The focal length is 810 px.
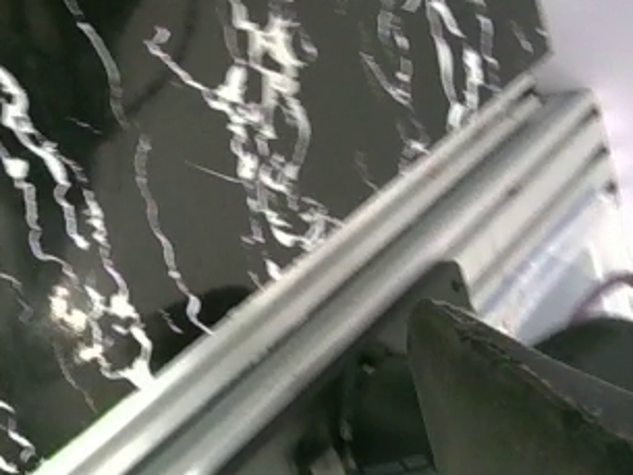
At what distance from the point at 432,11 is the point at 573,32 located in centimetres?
15.7

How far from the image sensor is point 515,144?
1.805ft

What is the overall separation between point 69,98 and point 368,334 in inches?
7.74

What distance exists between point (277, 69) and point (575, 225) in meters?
0.294

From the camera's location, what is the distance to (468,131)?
0.498 m

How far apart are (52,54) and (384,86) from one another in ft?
0.647

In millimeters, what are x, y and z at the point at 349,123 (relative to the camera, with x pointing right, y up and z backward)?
(16, 57, -414)

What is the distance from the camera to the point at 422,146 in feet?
1.507

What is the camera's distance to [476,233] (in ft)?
1.638

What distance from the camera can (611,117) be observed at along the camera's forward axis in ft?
1.983

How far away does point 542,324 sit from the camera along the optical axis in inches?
21.66

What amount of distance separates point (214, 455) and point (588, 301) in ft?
1.104

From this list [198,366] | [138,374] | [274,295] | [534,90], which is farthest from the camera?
[534,90]

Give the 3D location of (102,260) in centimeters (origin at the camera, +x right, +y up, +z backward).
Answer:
(-8.2, -0.9, -30.5)

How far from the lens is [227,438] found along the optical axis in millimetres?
352

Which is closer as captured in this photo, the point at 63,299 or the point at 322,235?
the point at 63,299

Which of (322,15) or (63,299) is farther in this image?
(322,15)

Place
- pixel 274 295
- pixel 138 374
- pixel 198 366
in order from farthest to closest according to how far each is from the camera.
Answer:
pixel 274 295
pixel 198 366
pixel 138 374

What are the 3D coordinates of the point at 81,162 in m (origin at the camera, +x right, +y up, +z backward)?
(-0.089, 0.028, -0.298)

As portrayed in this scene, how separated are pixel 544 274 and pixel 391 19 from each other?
20.9cm

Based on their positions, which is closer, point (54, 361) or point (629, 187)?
point (54, 361)

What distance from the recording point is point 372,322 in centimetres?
42.1

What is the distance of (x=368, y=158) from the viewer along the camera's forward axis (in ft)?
1.391
